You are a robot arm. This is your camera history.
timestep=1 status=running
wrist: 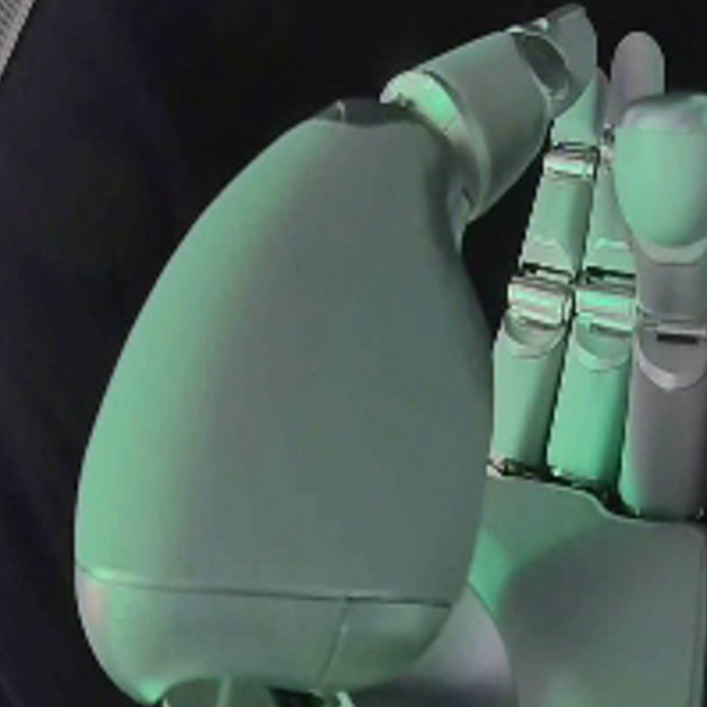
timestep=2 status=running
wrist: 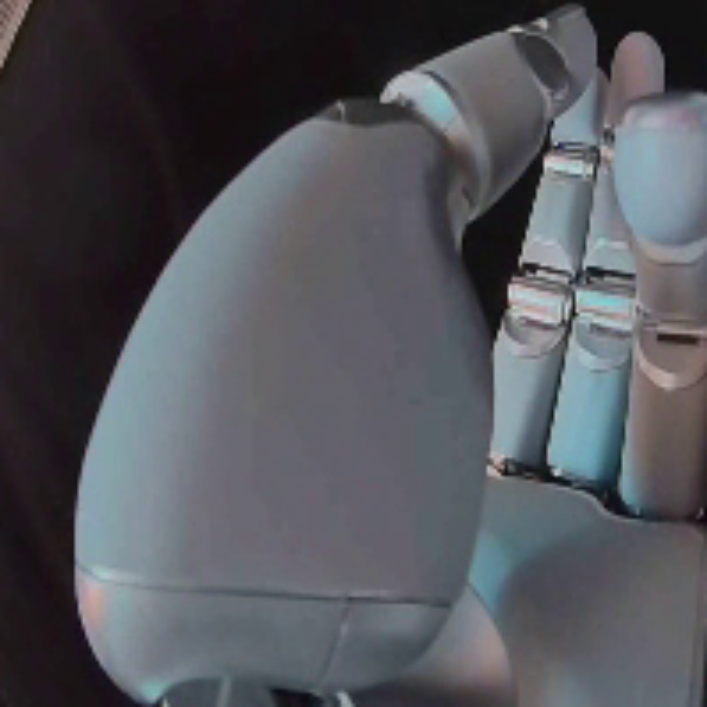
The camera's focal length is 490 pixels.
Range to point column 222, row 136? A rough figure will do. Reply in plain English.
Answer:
The depth of point column 222, row 136 is 0.77 meters.
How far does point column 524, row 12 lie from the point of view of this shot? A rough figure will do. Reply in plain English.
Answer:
The distance between the camera and point column 524, row 12 comes out to 0.55 meters.
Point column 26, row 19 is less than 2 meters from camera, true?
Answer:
yes
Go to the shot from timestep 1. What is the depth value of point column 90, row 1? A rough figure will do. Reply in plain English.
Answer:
The camera sees point column 90, row 1 at a depth of 1.05 meters.
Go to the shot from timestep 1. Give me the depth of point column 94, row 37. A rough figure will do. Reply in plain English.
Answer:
Seen from the camera, point column 94, row 37 lies at a depth of 1.01 meters.
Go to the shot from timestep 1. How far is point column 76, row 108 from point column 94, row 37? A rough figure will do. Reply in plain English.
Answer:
Point column 76, row 108 and point column 94, row 37 are 0.16 meters apart.
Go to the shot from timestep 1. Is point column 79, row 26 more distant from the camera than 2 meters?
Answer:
no
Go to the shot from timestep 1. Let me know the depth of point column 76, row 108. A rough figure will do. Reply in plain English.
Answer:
By my estimate, point column 76, row 108 is 1.01 meters from the camera.
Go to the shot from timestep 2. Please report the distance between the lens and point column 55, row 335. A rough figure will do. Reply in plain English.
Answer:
Point column 55, row 335 appears at a camera distance of 0.94 meters.
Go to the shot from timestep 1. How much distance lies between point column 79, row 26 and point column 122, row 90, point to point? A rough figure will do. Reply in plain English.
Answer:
Straight-line distance, point column 79, row 26 to point column 122, row 90: 0.35 meters.
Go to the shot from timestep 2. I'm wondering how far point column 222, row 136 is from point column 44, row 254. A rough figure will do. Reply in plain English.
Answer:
Going straight from point column 44, row 254 to point column 222, row 136 covers 0.54 meters.
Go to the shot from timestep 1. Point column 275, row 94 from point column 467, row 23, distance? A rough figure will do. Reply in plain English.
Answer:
The distance from point column 275, row 94 to point column 467, row 23 is 0.33 meters.
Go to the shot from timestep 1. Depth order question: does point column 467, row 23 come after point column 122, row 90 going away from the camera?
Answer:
no
